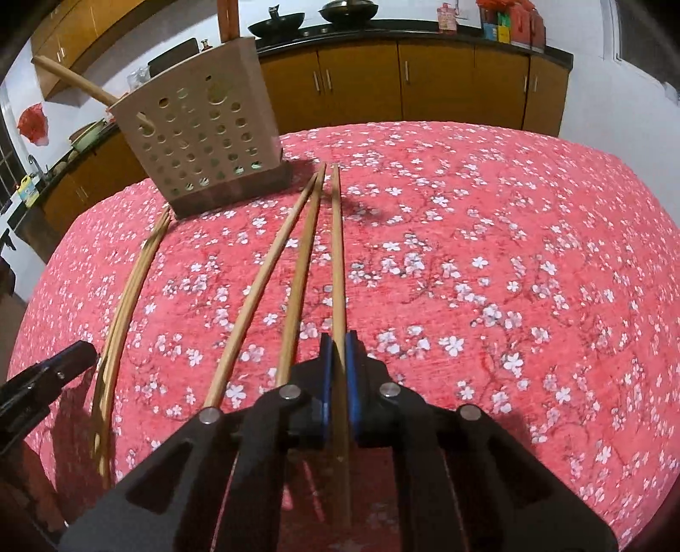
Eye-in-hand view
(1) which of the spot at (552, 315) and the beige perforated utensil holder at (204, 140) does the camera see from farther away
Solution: The beige perforated utensil holder at (204, 140)
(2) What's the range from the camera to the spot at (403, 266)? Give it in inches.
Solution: 6.2in
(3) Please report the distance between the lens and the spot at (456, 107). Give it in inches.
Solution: 43.2in
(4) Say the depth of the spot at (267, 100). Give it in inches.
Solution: 7.3in
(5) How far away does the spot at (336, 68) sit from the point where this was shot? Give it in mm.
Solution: 942mm
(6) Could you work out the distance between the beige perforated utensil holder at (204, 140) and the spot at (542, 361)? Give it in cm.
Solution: 28.2cm
